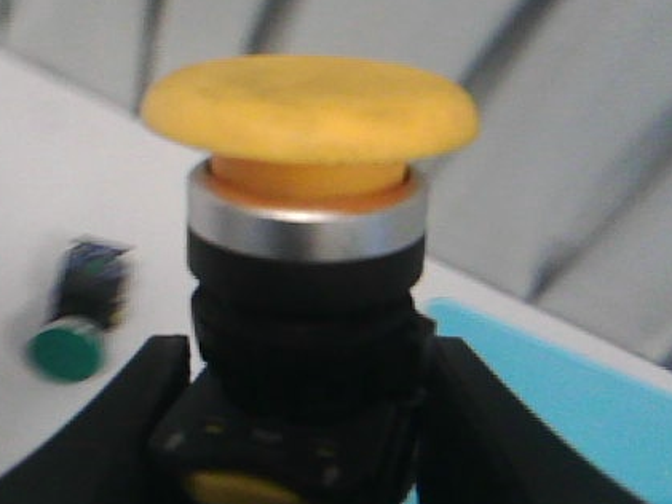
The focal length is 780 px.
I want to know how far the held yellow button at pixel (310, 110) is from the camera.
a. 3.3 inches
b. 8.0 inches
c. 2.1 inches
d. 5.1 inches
a
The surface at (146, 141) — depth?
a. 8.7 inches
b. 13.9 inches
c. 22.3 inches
c
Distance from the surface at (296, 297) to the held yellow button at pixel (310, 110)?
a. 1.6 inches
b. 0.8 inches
b
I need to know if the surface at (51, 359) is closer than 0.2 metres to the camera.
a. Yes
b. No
b
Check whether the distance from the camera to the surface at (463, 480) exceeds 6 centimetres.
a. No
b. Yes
b
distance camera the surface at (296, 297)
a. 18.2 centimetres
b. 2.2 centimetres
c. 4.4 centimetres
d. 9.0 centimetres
d
